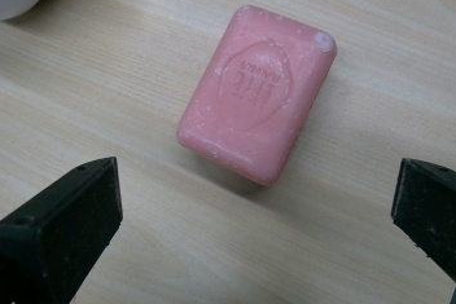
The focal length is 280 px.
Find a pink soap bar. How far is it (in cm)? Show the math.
Position in the image: (244, 117)
Endpoints: (221, 165), (290, 20)
Span in the image = sqrt((290 - 221)**2 + (165 - 20)**2) = 161 px
Actual span ~ 7.3 cm
Distance from the camera = focal length * actual span / span in the image = 280 * 7.3 / 161 = 12.7 cm
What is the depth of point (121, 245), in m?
0.154
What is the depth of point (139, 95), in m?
0.164
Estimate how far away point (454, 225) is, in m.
0.071
